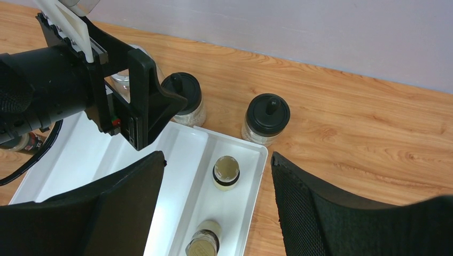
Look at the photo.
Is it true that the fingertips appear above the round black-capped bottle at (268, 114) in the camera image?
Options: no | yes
no
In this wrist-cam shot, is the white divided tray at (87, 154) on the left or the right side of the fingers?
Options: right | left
left
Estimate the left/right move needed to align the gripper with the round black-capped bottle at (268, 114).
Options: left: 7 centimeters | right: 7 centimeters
right: 7 centimeters
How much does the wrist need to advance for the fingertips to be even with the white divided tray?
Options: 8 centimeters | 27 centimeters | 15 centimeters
15 centimeters
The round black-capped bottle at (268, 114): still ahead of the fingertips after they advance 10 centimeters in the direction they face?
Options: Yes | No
Yes
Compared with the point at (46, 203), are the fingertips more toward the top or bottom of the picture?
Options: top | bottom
top
